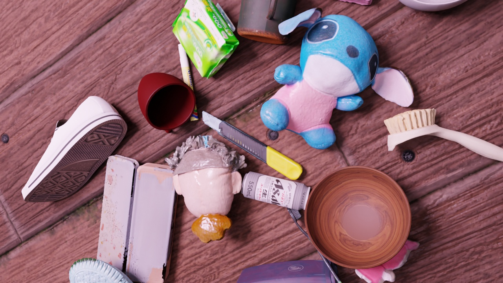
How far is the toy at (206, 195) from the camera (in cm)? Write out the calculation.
Opposite edges: (205, 135), (205, 242)
Physical span across the view ≈ 17.4 cm
Span in pixels = 242 - 135 = 107 px
Focal length ≈ 360 px
Depth = focal length * physical span / span in pixels = 360 * 17.4 / 107 = 58.5 cm
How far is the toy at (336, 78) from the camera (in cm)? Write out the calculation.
Opposite edges: (264, 102), (413, 102)
Physical span across the view ≈ 21.9 cm
Span in pixels = 413 - 264 = 149 px
Depth = focal length * physical span / span in pixels = 360 * 21.9 / 149 = 52.9 cm
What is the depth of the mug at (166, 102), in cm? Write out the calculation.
Opposite edges: (166, 73), (166, 132)
Physical span across the view ≈ 10.0 cm
Span in pixels = 132 - 73 = 59 px
Depth = focal length * physical span / span in pixels = 360 * 10.0 / 59 = 61.0 cm
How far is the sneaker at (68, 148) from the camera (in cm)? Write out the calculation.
Opposite edges: (112, 105), (28, 201)
Physical span across the view ≈ 23.2 cm
Span in pixels = sqrt((112 - 28)^2 + (201 - 105)^2) = 128 px
Depth = focal length * physical span / span in pixels = 360 * 23.2 / 128 = 65.2 cm
